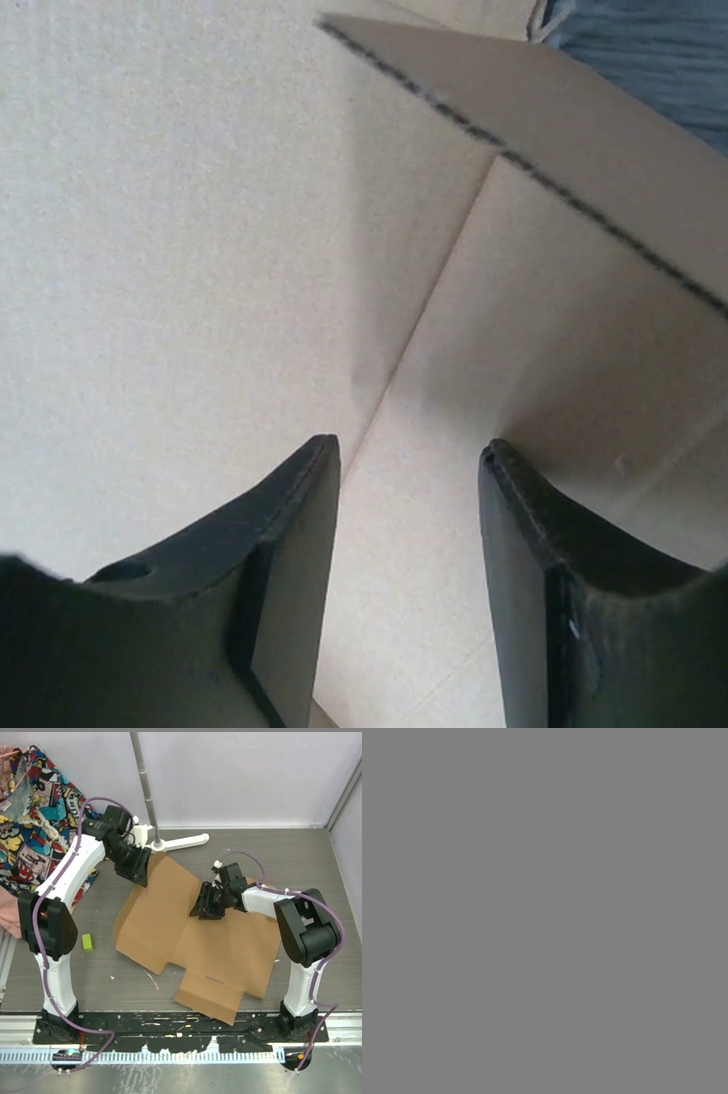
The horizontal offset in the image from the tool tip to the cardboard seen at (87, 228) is 9.4 centimeters left.
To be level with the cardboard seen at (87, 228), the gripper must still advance 7.3 centimeters.
